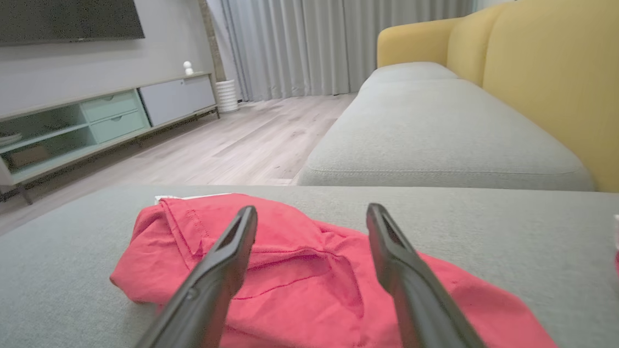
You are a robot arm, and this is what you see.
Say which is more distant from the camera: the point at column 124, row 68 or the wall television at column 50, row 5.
The point at column 124, row 68
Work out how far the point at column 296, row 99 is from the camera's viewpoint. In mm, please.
3586 millimetres
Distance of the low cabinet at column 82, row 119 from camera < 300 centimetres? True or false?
True
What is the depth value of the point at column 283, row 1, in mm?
3367 millimetres
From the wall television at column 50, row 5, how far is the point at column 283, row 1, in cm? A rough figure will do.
234 centimetres
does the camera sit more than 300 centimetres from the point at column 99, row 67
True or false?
False
